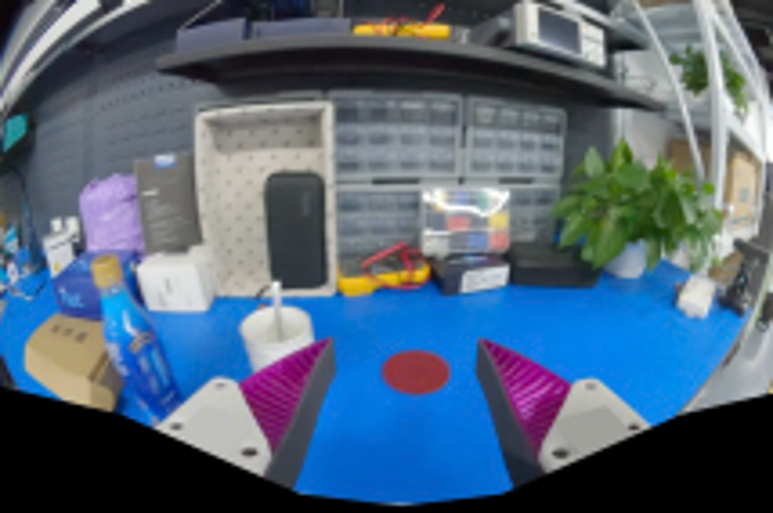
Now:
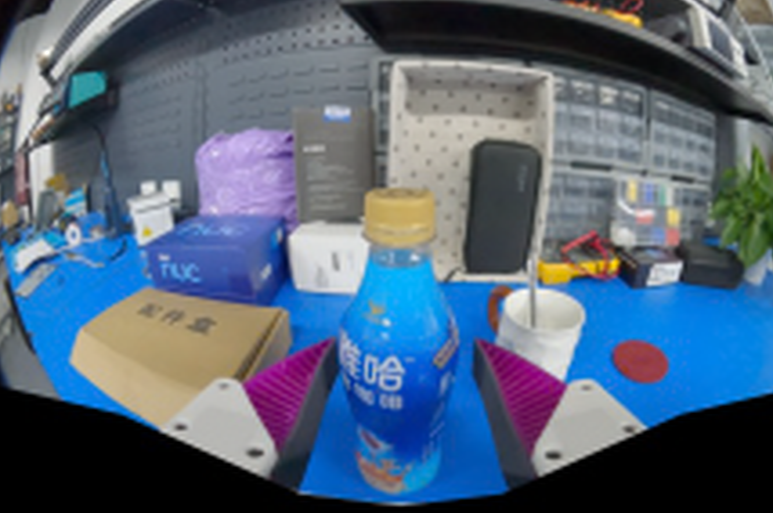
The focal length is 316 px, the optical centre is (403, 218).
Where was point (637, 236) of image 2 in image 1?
[450, 244]
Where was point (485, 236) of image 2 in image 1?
[282, 257]
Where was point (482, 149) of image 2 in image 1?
[270, 182]
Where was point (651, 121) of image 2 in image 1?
[469, 128]
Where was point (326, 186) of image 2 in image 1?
[162, 222]
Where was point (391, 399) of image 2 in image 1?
[118, 367]
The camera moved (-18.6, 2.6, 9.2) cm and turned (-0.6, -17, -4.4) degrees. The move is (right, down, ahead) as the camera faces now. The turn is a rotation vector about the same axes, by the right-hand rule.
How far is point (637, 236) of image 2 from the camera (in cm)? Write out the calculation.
Same point in image 1: (450, 244)
Lens distortion: too large to triangulate
Depth by eye ~ 49.3 cm
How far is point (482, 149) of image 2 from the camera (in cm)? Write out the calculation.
Same point in image 1: (270, 182)
Lens distortion: too large to triangulate
Depth by eye ~ 45.3 cm
